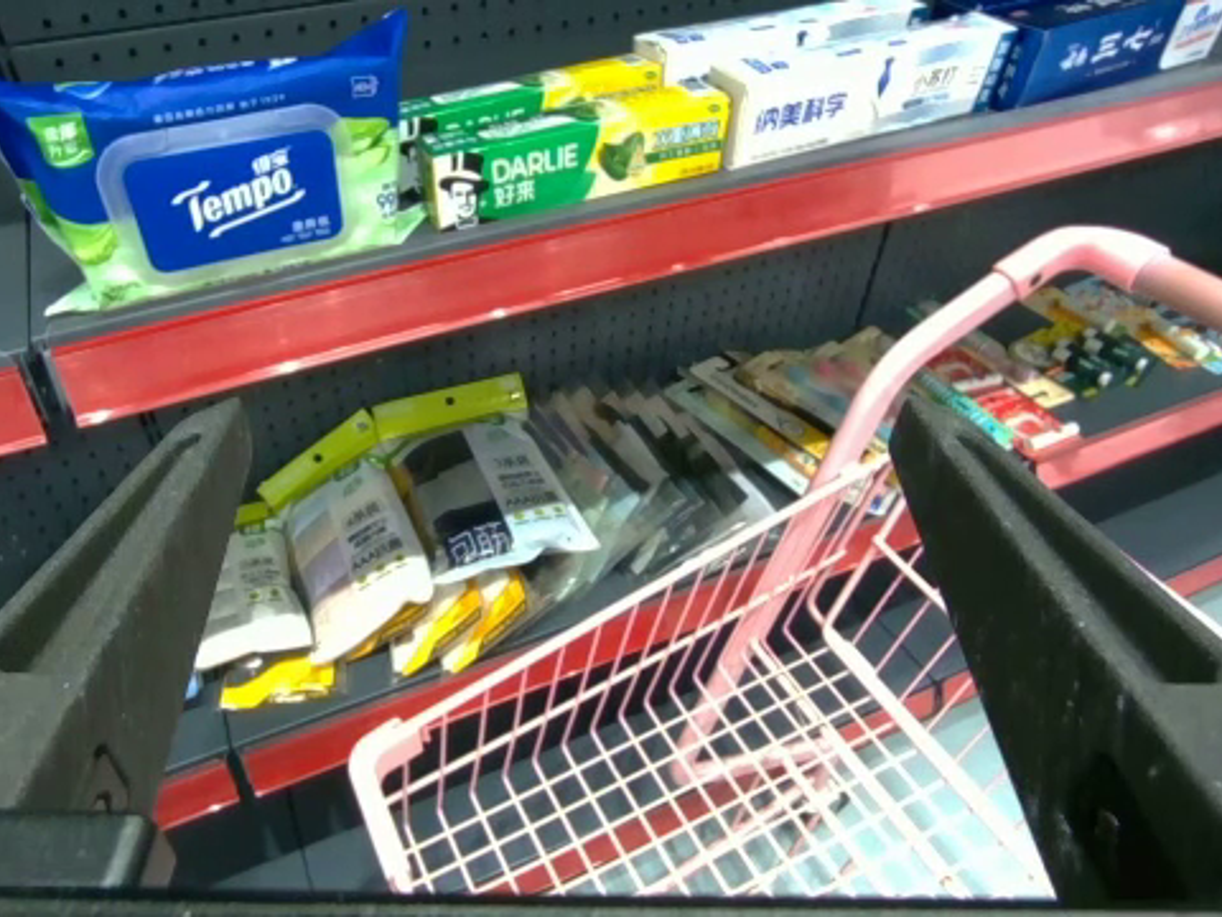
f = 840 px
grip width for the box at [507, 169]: 2.0 inches
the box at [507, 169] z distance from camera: 18.6 inches
